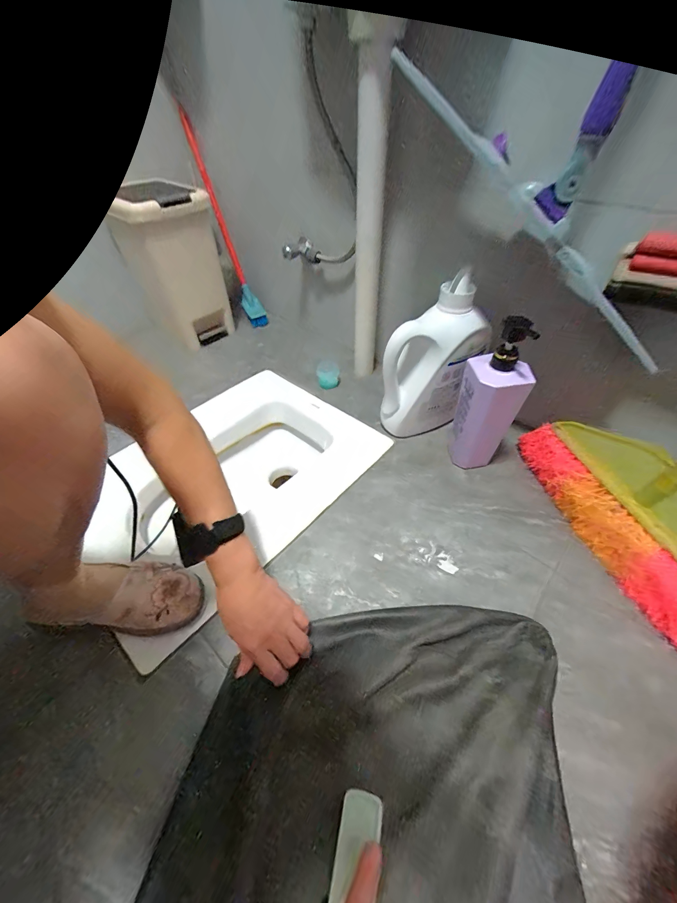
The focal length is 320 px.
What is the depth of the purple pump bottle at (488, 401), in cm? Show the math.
Edge pixels: (531, 321), (451, 460)
Physical size: about 27.6 cm
Size in the image = sqrt((531 - 451)^2 + (460 - 321)^2) = 160 px
Depth = focal length * physical size / size in the image = 320 * 27.6 / 160 = 55.2 cm
